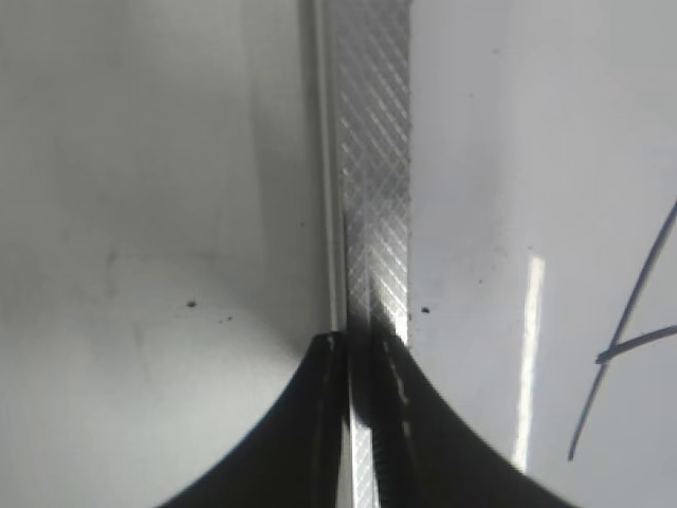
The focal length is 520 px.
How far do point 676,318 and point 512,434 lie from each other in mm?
55

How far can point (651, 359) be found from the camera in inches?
5.74

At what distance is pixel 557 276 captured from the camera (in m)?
0.13

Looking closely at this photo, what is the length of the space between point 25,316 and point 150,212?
0.110 feet

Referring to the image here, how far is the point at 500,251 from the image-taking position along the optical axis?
123mm

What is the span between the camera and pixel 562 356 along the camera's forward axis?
0.14 m

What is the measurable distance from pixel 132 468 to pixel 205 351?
3.5 cm

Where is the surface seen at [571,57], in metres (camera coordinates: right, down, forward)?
(0.050, -0.038, 0.112)

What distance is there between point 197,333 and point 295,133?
4.9 cm

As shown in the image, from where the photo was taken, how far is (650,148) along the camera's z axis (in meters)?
0.12

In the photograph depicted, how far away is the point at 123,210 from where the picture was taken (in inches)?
4.14

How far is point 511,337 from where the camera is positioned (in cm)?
13.2

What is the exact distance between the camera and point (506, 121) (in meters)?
0.11

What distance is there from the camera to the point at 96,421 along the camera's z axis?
0.389 ft

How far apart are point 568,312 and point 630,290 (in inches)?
0.72

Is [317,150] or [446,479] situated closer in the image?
[446,479]

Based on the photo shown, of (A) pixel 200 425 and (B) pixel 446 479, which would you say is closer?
(B) pixel 446 479

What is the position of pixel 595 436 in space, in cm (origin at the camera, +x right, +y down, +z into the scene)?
(7.3, 5.7, 15.0)

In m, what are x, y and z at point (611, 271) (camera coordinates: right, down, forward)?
(0.069, 0.009, 0.133)

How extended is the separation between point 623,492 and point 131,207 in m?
0.16

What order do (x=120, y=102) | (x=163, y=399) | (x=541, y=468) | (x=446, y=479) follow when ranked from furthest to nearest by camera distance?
(x=541, y=468), (x=163, y=399), (x=120, y=102), (x=446, y=479)

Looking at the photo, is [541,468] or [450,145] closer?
[450,145]

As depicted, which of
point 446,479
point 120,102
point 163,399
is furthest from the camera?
point 163,399
